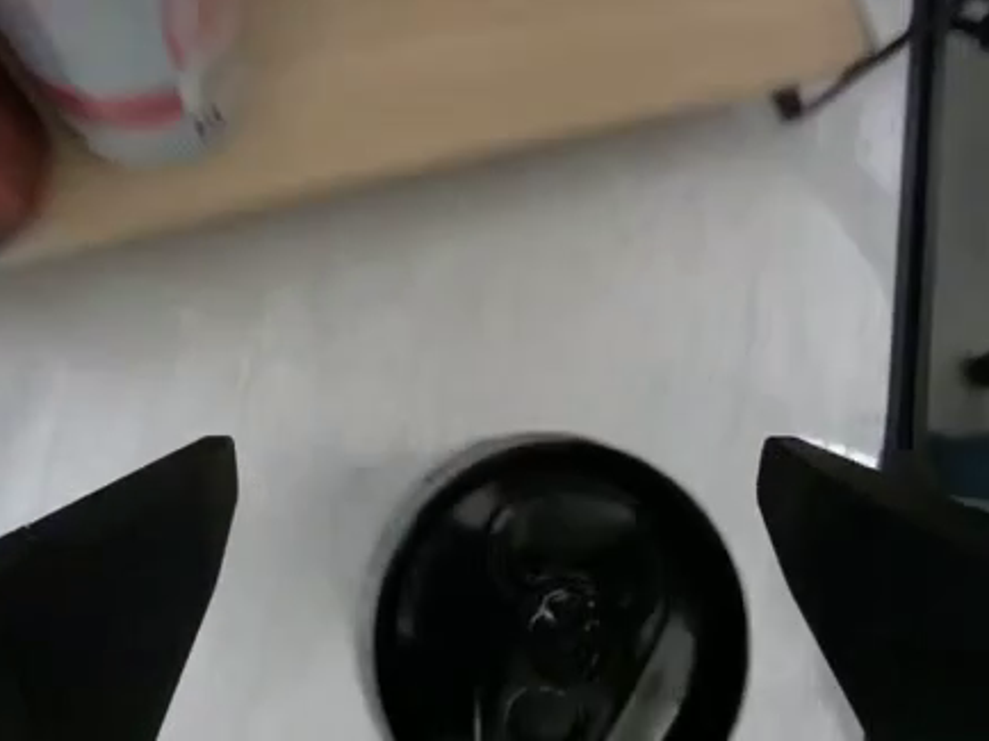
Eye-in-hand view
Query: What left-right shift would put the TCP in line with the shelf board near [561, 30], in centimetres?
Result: 3.5 to the right
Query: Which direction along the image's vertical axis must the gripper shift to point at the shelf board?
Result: up
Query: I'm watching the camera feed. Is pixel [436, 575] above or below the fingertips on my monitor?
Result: below
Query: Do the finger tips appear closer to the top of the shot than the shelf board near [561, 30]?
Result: no
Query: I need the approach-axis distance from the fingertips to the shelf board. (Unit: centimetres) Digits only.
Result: 17.0
